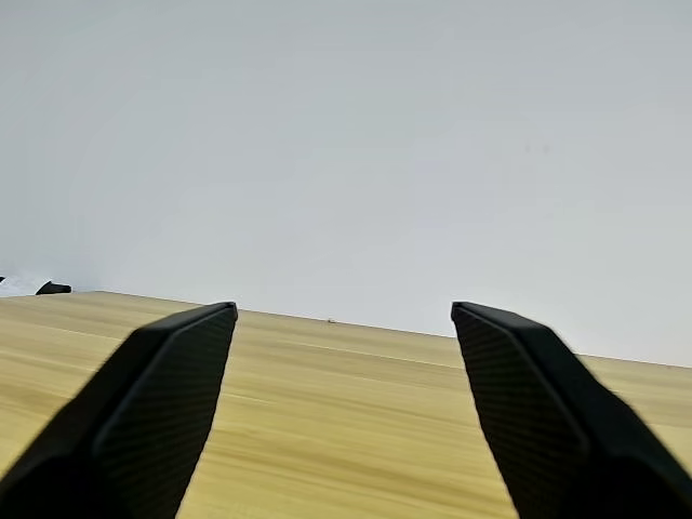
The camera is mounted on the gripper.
- farther from lens, the spot at [684, 458] or the spot at [484, 245]: spot at [484, 245]
- sensor-to-spot at [368, 359] distance (metres): 0.55
- the spot at [230, 325] or the spot at [32, 385] nearer camera: spot at [230, 325]
- direct distance the spot at [230, 325]–the spot at [32, 385] (metres): 0.40
- measured depth of the spot at [360, 226] (metres): 0.78
- lens-to-spot at [60, 314] distance (metres): 0.65
- real distance the spot at [684, 458] to the spot at [368, 359] (metres): 0.38
